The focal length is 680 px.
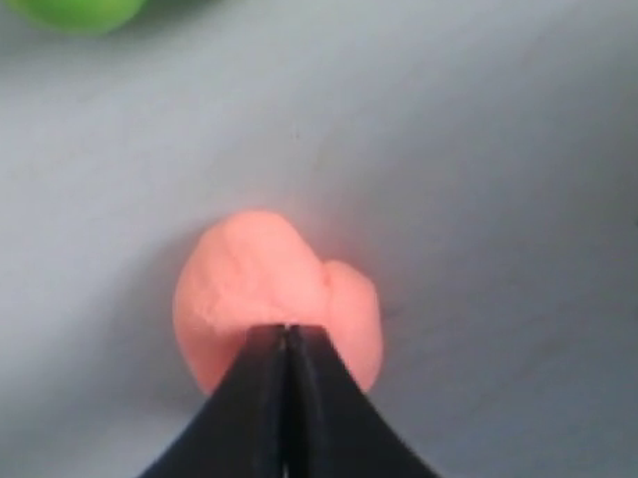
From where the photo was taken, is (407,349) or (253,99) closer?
(253,99)

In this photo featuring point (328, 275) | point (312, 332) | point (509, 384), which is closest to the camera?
point (312, 332)

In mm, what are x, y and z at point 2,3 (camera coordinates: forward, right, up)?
(124, -60, 44)

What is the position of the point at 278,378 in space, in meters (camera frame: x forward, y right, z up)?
(0.097, -0.006, -0.019)

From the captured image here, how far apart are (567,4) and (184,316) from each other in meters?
0.092

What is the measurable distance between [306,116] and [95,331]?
0.218ft

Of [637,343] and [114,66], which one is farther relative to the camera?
[637,343]

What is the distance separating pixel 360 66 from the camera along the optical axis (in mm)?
130

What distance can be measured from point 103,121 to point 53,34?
0.061 ft

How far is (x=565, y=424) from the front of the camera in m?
0.160

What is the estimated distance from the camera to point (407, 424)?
0.523ft

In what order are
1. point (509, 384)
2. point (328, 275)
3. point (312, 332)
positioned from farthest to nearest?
point (509, 384)
point (328, 275)
point (312, 332)

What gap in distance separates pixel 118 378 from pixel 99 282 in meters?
0.024

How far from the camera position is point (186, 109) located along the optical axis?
0.433ft

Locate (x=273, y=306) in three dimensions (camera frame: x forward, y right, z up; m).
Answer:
(0.124, -0.008, -0.012)

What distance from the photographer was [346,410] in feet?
0.292

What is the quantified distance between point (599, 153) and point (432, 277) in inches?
1.60

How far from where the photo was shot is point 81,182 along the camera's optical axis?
13.7cm

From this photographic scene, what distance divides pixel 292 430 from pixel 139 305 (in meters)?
0.061

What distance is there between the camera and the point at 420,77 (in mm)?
131

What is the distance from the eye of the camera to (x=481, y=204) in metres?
0.140

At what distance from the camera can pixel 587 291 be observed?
0.148 metres
